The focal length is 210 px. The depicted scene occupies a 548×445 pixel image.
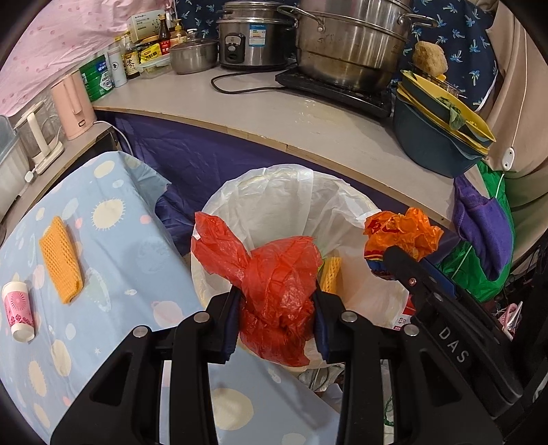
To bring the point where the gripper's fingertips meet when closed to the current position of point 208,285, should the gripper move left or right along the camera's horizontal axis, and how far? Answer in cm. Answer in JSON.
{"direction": "left", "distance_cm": 6.5}

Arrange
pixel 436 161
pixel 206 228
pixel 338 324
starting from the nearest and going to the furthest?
pixel 338 324 → pixel 206 228 → pixel 436 161

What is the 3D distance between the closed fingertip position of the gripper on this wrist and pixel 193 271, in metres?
0.107

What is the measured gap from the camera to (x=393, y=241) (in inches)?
5.53

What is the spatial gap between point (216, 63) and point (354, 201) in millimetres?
712

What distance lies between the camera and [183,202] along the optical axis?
2.673ft

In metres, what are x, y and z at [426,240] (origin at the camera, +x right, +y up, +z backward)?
(0.109, -0.013, -0.122)

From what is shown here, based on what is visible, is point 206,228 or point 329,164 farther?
point 329,164

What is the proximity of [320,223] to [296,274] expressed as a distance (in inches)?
9.91

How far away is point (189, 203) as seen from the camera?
79.6 centimetres

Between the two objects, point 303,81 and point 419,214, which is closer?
point 419,214

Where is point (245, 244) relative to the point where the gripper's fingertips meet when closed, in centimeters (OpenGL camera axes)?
(-4.8, -0.2, -20.6)

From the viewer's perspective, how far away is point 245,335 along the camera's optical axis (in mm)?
91

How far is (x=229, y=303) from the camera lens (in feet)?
0.281

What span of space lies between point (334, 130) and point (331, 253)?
22.4cm

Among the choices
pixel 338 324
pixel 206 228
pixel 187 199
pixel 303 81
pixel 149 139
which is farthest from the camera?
pixel 187 199

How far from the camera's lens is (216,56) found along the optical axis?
1.844ft

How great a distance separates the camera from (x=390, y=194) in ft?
0.924

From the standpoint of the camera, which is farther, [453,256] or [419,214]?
[453,256]

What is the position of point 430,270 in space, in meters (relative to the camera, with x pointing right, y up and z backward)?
(0.126, -0.039, -0.133)

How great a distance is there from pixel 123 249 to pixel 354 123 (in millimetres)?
468

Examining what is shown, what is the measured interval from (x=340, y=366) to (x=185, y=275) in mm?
842

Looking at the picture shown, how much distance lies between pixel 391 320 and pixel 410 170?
26.3cm

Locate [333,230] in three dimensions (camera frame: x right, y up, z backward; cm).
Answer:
(9.3, -1.3, -33.0)

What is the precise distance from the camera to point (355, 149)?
12.73 inches

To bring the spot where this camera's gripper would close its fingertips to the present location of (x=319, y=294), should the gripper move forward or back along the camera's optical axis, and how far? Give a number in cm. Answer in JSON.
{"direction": "back", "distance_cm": 3.7}

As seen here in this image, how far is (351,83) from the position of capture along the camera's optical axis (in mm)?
378
